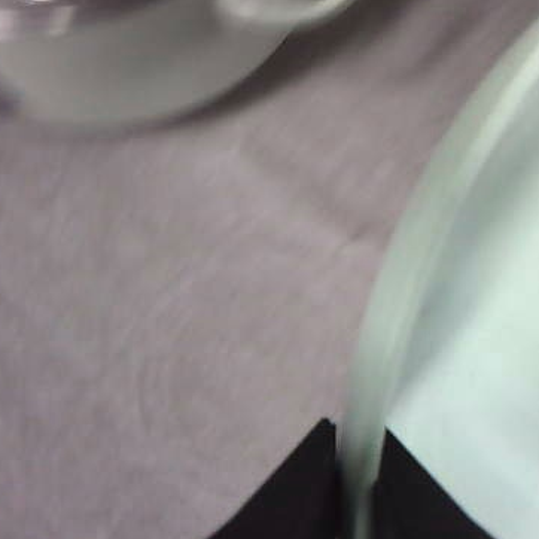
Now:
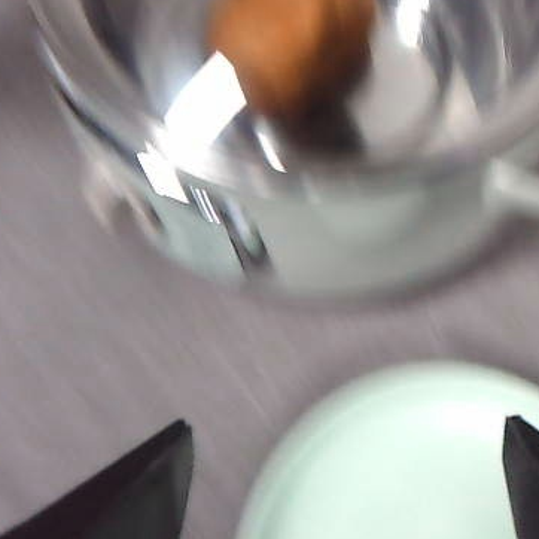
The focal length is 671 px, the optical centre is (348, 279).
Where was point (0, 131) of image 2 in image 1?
out of view
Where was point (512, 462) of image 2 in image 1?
on the gripper
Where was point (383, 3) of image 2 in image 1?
out of view
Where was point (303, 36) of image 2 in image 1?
out of view
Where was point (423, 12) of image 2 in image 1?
out of view
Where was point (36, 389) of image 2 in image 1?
out of view
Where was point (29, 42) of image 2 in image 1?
out of view
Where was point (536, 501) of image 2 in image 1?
on the gripper
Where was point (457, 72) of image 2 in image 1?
out of view
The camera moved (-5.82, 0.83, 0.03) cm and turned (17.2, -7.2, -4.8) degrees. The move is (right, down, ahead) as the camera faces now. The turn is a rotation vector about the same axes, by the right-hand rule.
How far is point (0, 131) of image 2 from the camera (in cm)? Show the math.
Match in image 1: out of view, so can't triangulate
Estimated depth ≈ 38.9 cm
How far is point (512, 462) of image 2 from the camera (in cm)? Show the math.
Match in image 1: it moves with the camera, so can't triangulate
Estimated depth ≈ 11.9 cm
